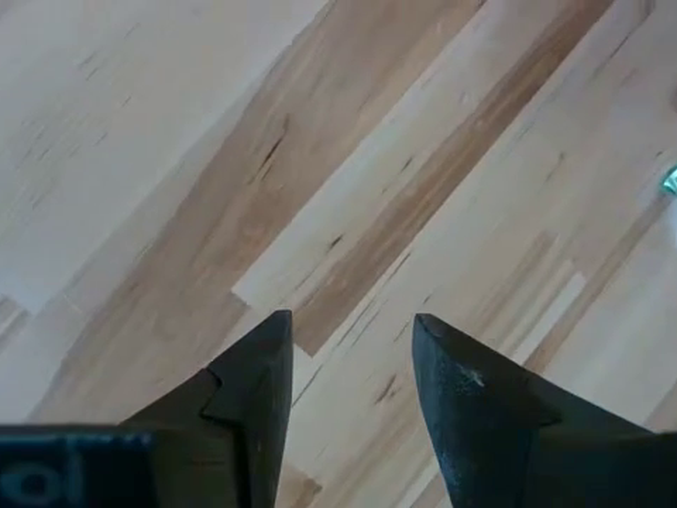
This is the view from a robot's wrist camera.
Depth estimate for the point at column 124, row 98, please. [millimetres] Roughly is fine.
approximately 148 mm
how far apart the point at column 380, row 98 and the point at column 59, row 251
[millimetres] Roughly is fine.
approximately 128 mm
How far into the scene is the point at column 59, row 251, counting from the camera? [millimetres] Roughly is fine.
approximately 147 mm
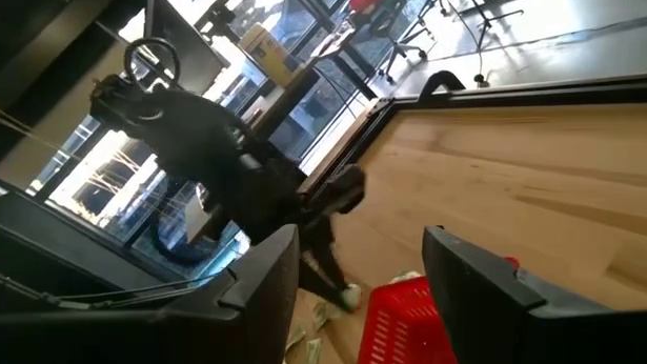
Depth estimate for the point at column 610, row 31, please. [millimetres] Roughly is fine.
approximately 1697 mm
how far apart the point at column 445, row 343 and the point at column 335, row 269
[millimetres] Roughly is fine.
approximately 135 mm
How far into the scene is the point at column 351, row 80, counting from the camera? [millimetres] Roughly is fine.
approximately 2770 mm
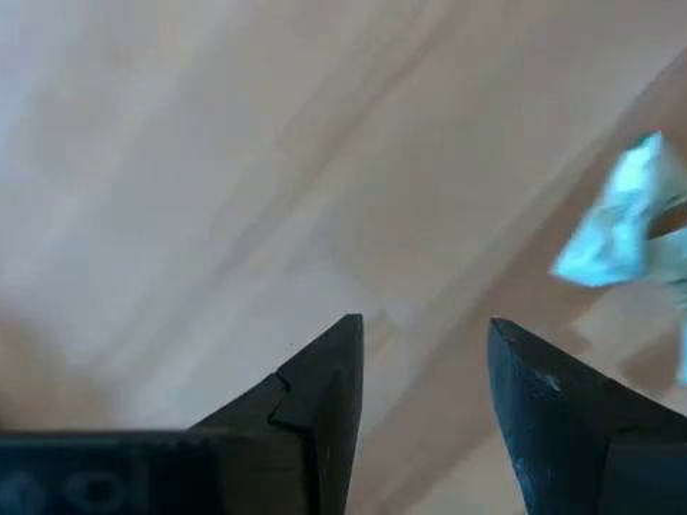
Depth estimate for the point at column 656, row 249, please. [millimetres] Roughly is fine.
approximately 154 mm
how far apart the point at column 440, row 384 and the point at column 344, row 159
[millimetres] Roughly is fine.
approximately 96 mm
How far into the scene is the point at column 556, row 295, counting from the camera? [millimetres] Roughly is fine.
approximately 167 mm
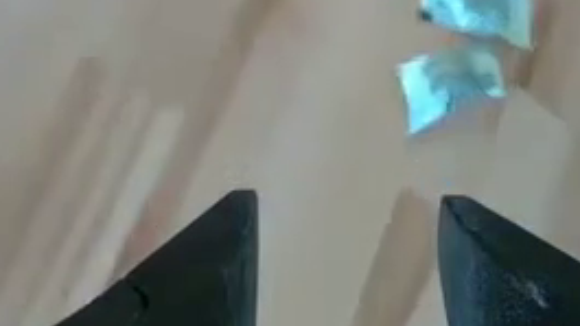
Depth estimate for the point at column 486, row 82, please. [millimetres] Roughly is fine.
approximately 299 mm
how far apart the point at column 486, row 82 and the point at column 489, row 20
[millimetres] Roughly is fine.
approximately 31 mm
How far into the scene is the point at column 416, row 60, counting from the camera? [millimetres] Roughly is fine.
approximately 275 mm
